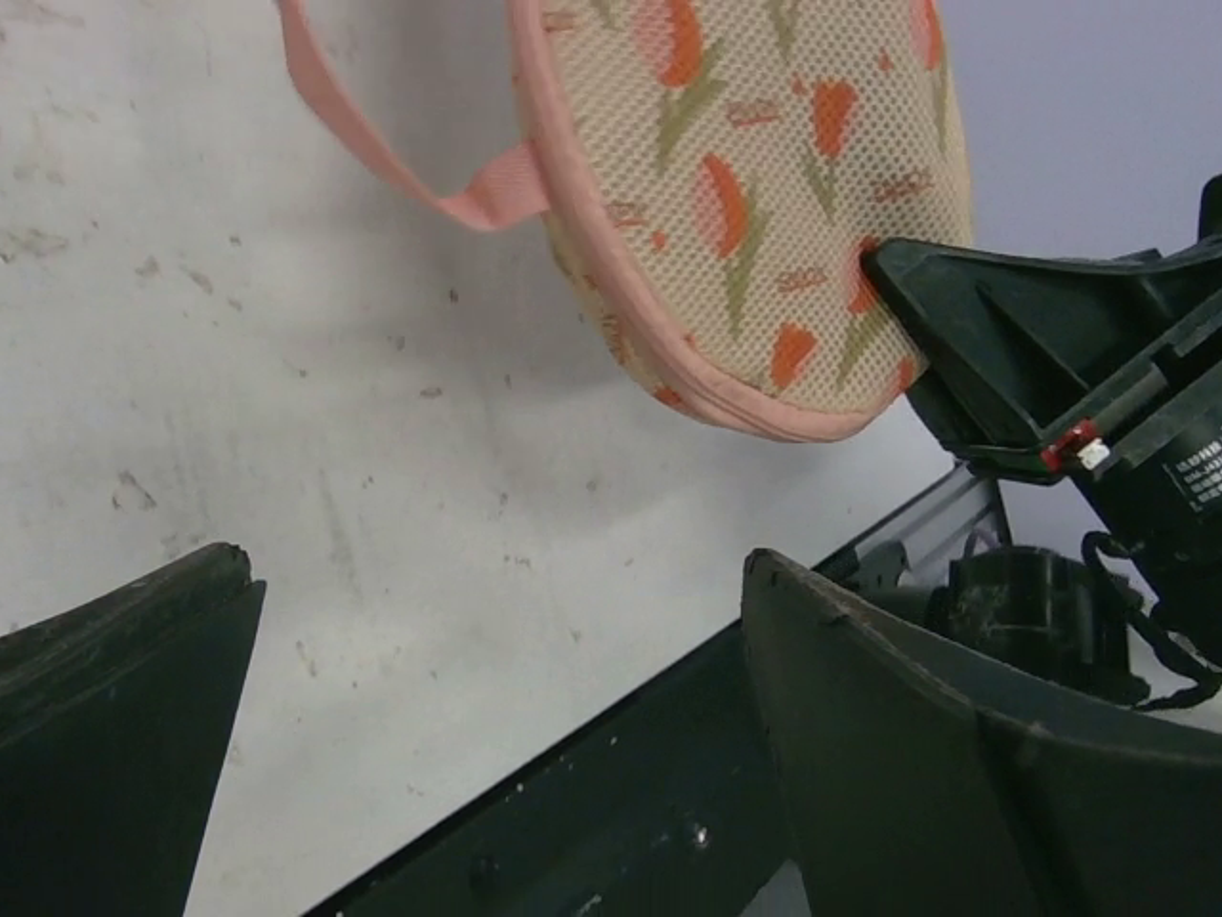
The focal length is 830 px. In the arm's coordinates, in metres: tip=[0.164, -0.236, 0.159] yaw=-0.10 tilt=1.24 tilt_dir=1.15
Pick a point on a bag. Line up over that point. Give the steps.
Bag: at (743, 144)
Going straight down, the gripper lands at: (183, 601)
Gap right in the picture ≈ 0.083 m
Gap up in the picture ≈ 0.124 m
Picture right, in the arm's axes = (cos(yaw), sin(yaw)) = (cos(-0.10), sin(-0.10)) = (0.995, -0.100)
Picture up, in the arm's axes = (-sin(yaw), cos(yaw)) = (0.100, 0.995)
Move = gap right · picture right + gap up · picture up = 0.083 · (0.995, -0.100) + 0.124 · (0.100, 0.995) = (0.095, 0.115) m
Goal = tip + move = (0.164, -0.236) + (0.095, 0.115) = (0.259, -0.121) m
Length of the move = √(0.095² + 0.115²) = 0.149 m
Lined up before the move (within 0.02 m)? 0.149 ≥ 0.02, so no
